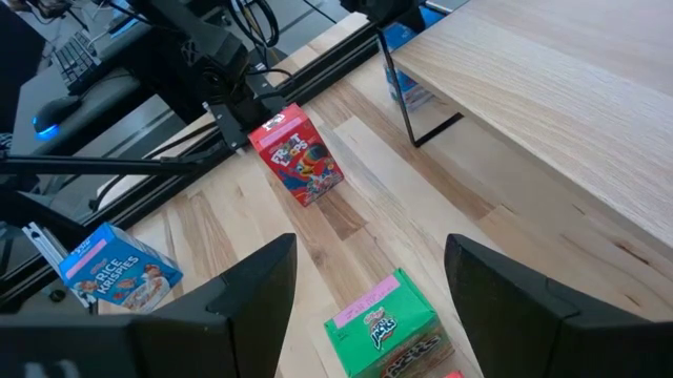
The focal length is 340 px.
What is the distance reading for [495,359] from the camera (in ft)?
0.254

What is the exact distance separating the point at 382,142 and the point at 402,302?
0.999ft

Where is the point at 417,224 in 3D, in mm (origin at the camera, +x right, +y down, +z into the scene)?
(92, 38, 405)

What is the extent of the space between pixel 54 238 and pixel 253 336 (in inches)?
24.95

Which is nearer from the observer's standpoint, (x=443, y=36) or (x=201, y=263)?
(x=443, y=36)

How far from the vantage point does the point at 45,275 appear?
1.911ft

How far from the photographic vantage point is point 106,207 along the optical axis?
626 mm

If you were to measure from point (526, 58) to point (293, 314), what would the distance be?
1.150ft

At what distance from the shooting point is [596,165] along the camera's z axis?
214 mm

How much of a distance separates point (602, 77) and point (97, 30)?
3.467ft

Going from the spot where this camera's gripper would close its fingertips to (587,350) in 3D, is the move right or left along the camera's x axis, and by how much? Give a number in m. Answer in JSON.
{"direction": "right", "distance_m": 0.028}

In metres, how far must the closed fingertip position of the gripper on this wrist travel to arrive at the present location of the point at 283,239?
0.029

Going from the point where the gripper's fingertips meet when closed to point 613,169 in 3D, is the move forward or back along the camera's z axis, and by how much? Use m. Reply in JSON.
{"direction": "forward", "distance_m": 0.100}

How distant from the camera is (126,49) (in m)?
0.777

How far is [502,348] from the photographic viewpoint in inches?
2.92

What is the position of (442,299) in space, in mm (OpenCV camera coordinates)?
(103, 110, 347)

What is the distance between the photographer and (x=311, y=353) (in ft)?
1.195

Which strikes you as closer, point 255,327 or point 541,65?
point 255,327

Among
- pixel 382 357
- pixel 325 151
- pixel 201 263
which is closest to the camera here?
pixel 382 357

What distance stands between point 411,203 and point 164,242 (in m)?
0.400

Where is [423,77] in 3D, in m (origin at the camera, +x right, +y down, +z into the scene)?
(0.078, -0.109, 0.321)

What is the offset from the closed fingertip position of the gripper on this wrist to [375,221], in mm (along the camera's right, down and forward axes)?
(33, 18, 320)

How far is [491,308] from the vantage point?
7.8 cm

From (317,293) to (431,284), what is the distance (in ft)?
0.436

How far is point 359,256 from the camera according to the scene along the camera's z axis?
1.342ft

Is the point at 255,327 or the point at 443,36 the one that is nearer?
the point at 255,327

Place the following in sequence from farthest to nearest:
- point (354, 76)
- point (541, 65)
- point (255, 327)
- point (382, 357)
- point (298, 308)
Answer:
point (354, 76) → point (298, 308) → point (541, 65) → point (382, 357) → point (255, 327)
